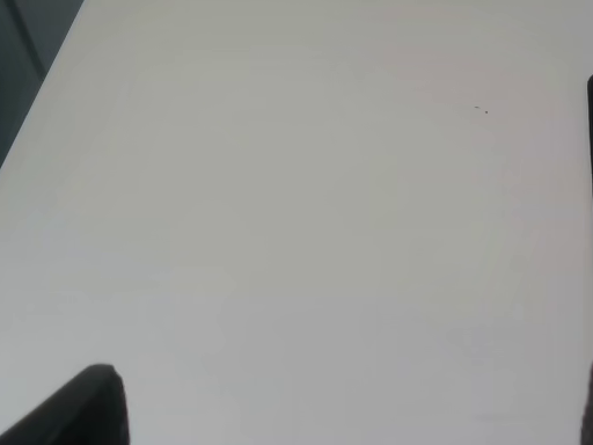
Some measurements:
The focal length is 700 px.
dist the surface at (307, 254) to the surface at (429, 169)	10 centimetres.
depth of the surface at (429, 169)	43 centimetres.
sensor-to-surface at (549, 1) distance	53 centimetres.
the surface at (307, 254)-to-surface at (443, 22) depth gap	12 centimetres.
